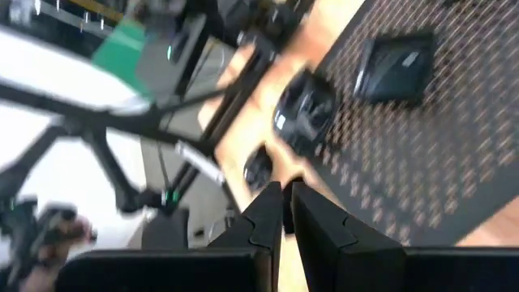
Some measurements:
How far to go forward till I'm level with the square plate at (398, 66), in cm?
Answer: 15.3 centimetres more.
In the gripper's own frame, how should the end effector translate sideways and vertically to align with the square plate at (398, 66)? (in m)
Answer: It's 0.111 metres right and 0.040 metres up in the gripper's frame.
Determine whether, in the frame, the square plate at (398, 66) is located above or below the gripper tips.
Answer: The square plate at (398, 66) appears above the gripper tips in the frame.
